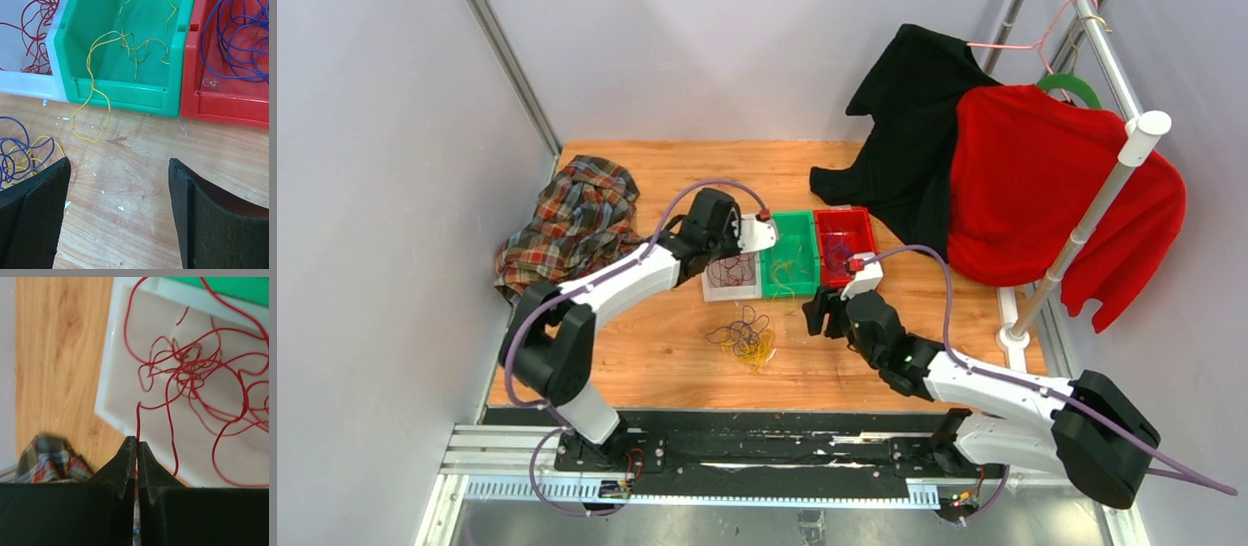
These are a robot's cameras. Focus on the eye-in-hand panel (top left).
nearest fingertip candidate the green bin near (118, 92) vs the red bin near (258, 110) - the green bin
